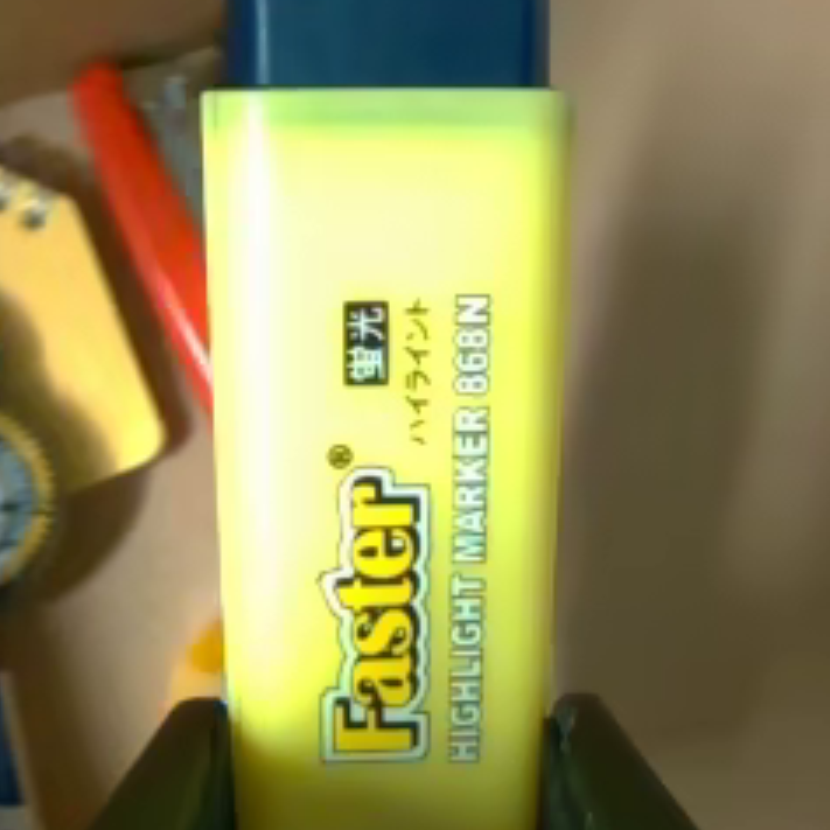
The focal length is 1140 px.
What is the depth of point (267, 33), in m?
0.073
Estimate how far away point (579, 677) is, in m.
0.175
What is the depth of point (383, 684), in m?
0.080
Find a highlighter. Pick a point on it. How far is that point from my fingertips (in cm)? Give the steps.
Where the fingertips would meet: pixel (369, 790), depth ≈ 9.5 cm
Highlighter: pixel (386, 117), depth ≈ 7.3 cm
Ahead = object depth − fingertip depth = 7.3 − 9.5 = -2.2 cm
Right of the fingertips ≈ 0.1 cm
Down from the fingertips ≈ -5.1 cm
Straight-line distance = √(ahead² + right² + down²) = √((-2.2)² + 0.1² + (-5.1)²) = 5.6 cm
